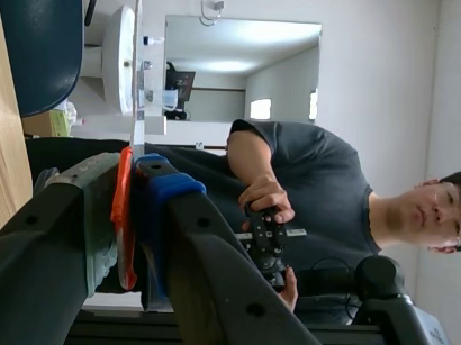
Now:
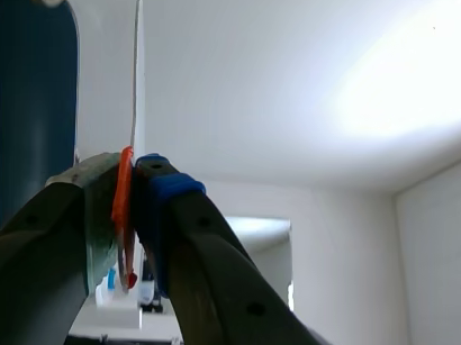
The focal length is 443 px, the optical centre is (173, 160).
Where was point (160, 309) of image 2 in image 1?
[183, 116]
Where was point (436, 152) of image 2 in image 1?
out of view
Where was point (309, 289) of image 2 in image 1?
[333, 99]
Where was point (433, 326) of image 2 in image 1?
[453, 132]
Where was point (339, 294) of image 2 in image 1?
[362, 102]
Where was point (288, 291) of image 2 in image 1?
[311, 99]
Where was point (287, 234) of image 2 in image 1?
[316, 39]
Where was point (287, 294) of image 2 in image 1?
[309, 102]
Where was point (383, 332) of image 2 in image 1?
[402, 137]
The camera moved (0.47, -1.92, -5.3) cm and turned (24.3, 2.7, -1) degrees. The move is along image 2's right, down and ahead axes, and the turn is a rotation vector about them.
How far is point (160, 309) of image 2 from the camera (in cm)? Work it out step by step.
Match in image 1: (183, 116)
Lens distortion: small
With the camera's turn undone = (183, 116) rotated by (-24.3, -2.7, 1) degrees = (161, 309)
Shift in x = 161 − 160 = 1 px, too small to triangulate
Estimated depth ≈ 265.3 cm
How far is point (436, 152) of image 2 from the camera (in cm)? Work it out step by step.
Match in image 1: out of view, so can't triangulate
Estimated depth ≈ 226.3 cm
